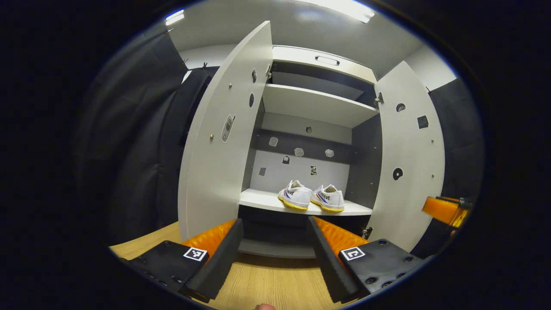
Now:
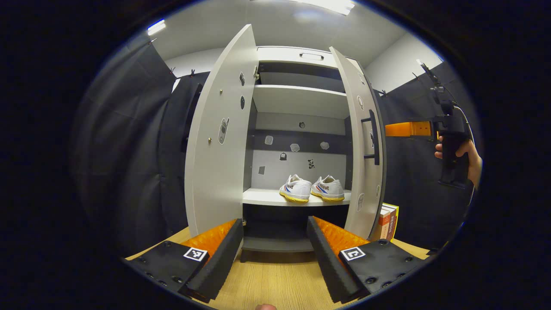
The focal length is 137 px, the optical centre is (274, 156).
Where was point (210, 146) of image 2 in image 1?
[212, 143]
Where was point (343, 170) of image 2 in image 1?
[345, 180]
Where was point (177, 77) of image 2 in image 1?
[189, 69]
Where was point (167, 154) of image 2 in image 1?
[168, 145]
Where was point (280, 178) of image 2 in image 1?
[281, 181]
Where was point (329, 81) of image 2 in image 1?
[343, 87]
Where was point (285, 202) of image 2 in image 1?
[283, 208]
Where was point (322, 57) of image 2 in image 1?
[338, 63]
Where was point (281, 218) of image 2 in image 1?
[277, 223]
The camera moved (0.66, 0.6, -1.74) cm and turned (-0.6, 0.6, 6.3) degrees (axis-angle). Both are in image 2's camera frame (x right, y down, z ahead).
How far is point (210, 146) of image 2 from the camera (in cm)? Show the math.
Same point in image 1: (212, 143)
Lens distortion: small
Corrected for the turn = (212, 143) rotated by (0.6, -0.6, -6.3) degrees = (209, 148)
Shift in y = 148 − 146 = 2 px, too small to triangulate
Depth ≈ 18.0 cm
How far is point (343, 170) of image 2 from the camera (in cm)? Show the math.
Same point in image 1: (345, 180)
Lens distortion: too large to triangulate
Depth ≈ 69.3 cm
